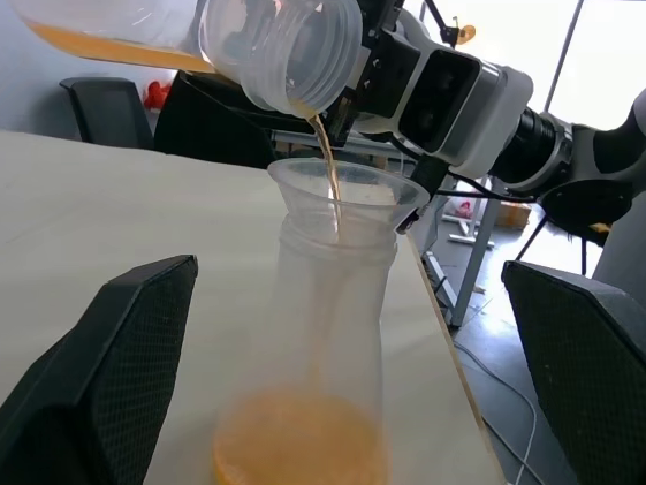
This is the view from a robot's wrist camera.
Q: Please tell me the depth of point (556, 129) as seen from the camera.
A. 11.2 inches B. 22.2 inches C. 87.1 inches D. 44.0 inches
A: A
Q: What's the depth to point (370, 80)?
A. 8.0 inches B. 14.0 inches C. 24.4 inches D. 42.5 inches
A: A
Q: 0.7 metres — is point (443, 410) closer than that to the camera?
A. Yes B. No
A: A
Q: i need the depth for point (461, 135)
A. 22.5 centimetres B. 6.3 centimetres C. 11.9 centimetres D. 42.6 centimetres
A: A
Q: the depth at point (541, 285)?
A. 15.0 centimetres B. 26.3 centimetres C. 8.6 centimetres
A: C
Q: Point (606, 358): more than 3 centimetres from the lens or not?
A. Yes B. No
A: A
